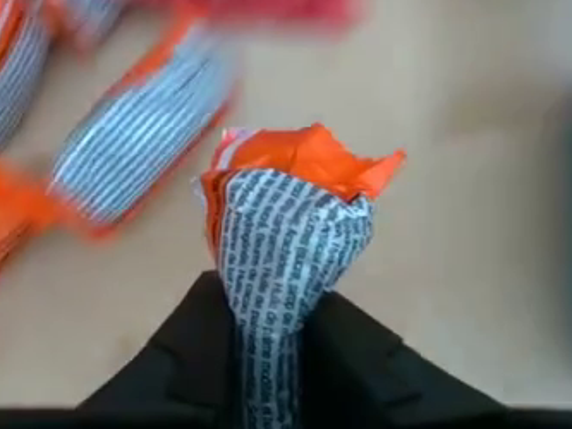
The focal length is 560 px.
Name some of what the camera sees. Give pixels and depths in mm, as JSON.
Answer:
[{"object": "small orange wrapped candy", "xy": [286, 206], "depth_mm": 85}]

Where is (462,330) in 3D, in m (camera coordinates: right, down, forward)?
(0.060, 0.040, 0.204)

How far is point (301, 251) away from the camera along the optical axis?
8.3cm

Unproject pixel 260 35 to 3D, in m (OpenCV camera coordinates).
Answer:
(-0.009, -0.058, 0.178)

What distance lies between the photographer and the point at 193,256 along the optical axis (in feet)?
0.583

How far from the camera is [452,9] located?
0.195 m

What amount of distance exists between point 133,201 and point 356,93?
8.3 cm

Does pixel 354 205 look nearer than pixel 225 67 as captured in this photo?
Yes

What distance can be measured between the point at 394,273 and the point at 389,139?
45 mm

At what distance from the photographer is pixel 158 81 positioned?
0.493ft

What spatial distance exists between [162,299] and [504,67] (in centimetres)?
14.0

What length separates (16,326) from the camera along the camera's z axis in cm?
16.5

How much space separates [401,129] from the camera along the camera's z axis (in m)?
0.193

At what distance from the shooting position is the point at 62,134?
16.4 cm

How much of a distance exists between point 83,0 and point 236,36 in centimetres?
5.1

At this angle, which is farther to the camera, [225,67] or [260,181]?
[225,67]

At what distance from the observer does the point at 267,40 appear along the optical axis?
0.588 feet

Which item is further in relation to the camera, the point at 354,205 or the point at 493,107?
the point at 493,107
